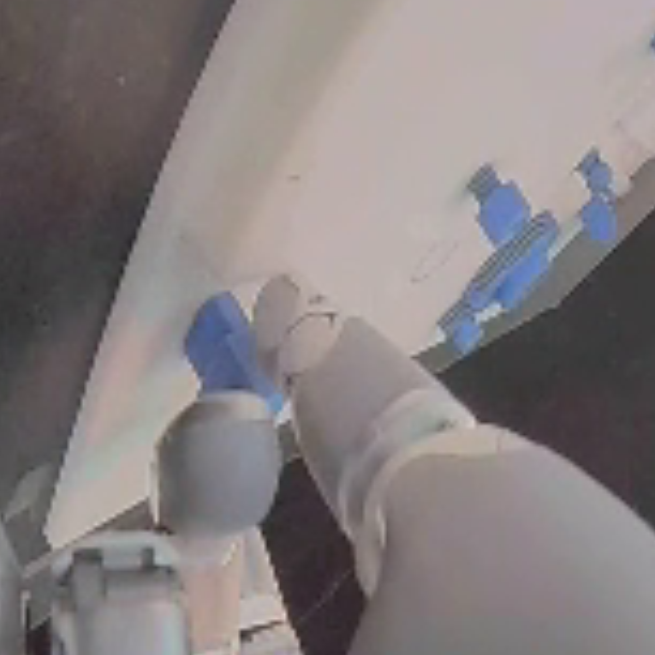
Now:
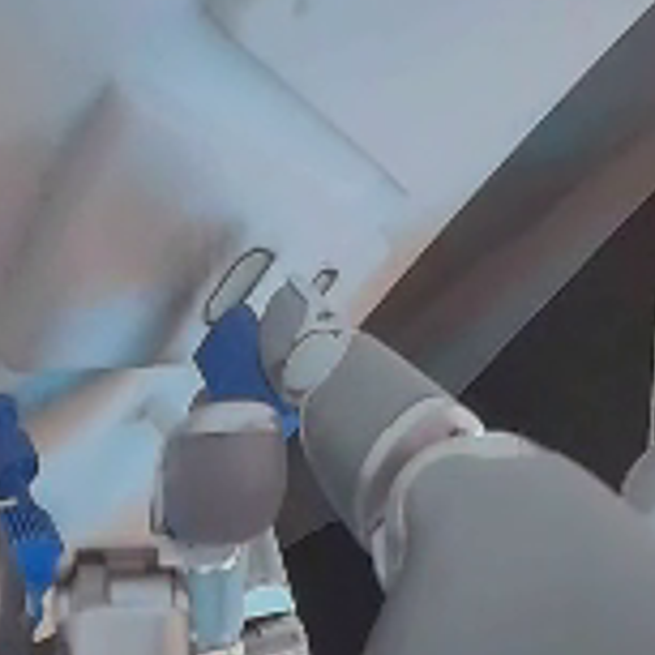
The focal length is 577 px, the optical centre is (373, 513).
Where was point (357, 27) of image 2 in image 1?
out of view
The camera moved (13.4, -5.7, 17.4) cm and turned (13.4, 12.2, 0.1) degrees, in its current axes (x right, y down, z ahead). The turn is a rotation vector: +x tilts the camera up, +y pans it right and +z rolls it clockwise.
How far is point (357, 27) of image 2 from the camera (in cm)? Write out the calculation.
Same point in image 1: out of view, so can't triangulate
Depth by eye ≈ 9.7 cm
